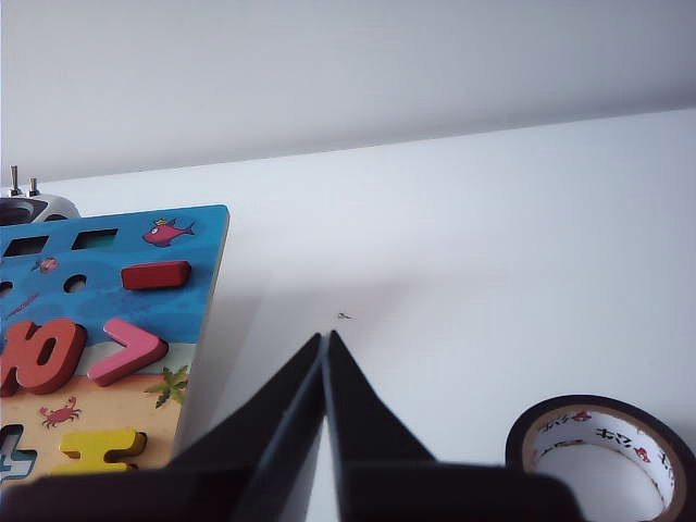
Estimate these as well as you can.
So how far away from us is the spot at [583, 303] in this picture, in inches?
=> 10.5 inches.
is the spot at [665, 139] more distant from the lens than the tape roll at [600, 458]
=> Yes.
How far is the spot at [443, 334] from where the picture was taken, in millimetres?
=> 261 millimetres.
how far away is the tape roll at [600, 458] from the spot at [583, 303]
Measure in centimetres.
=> 9.9 centimetres.
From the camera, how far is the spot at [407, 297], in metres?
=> 0.292 metres.
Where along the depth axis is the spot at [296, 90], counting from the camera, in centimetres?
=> 51.1 centimetres.
